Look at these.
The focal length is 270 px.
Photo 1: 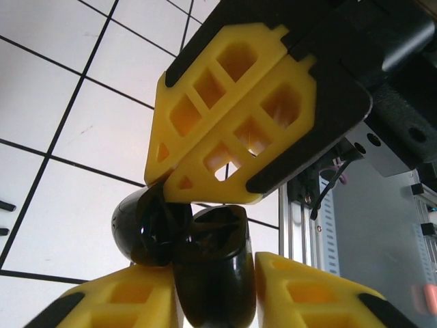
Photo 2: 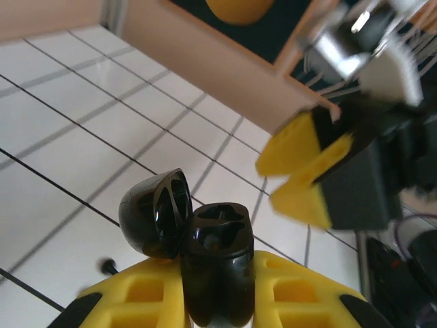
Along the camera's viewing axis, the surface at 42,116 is 38.0 cm out.
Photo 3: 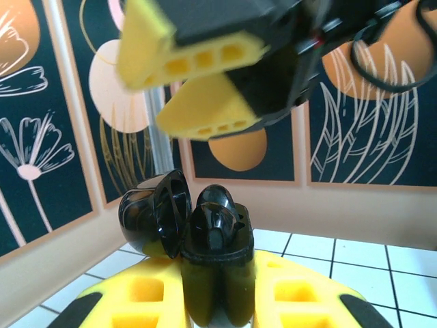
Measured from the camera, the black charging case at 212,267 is 6.5 cm away.
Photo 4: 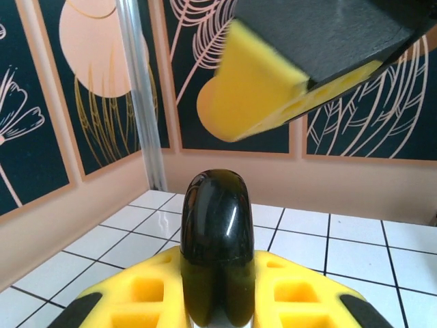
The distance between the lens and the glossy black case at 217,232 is 6.7 cm.
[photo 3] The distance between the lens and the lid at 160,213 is 7.4 cm.
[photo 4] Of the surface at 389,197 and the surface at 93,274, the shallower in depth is the surface at 93,274.
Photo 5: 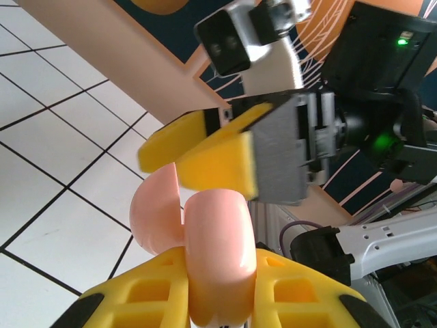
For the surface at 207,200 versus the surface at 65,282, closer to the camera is the surface at 207,200.
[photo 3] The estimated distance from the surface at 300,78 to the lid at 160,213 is 11.0 cm.
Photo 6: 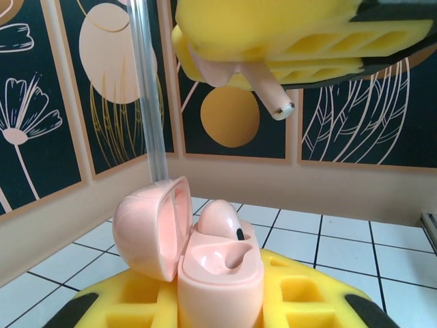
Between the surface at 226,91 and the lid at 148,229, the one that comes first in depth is the lid at 148,229.
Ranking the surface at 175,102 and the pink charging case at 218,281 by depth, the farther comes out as the surface at 175,102.
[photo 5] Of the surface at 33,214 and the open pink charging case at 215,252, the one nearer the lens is the open pink charging case at 215,252.
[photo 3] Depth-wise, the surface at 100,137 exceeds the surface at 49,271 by 11.4 cm.
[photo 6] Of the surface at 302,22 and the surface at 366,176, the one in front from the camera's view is the surface at 302,22.
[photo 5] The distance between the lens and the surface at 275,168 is 13.6 cm.
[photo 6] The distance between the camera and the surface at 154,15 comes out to 75.2 cm.
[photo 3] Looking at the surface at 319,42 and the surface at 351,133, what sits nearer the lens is the surface at 319,42.
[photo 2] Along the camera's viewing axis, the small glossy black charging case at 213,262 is 6.4 cm out.
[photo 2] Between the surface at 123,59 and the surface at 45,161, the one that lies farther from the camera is the surface at 123,59.
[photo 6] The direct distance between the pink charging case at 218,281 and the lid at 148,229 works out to 2.1 cm.
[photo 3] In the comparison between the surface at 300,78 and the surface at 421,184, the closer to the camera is the surface at 300,78.
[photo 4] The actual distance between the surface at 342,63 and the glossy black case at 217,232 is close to 6.1 cm.
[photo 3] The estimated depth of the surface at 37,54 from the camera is 54.3 cm.
